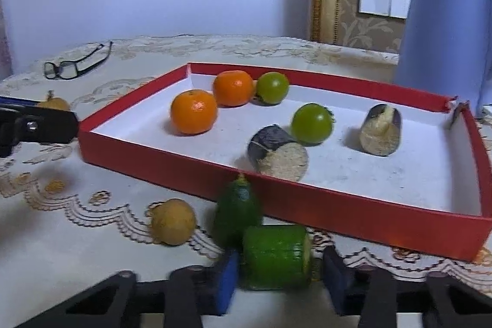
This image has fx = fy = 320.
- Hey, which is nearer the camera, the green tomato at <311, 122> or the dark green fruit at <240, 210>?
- the dark green fruit
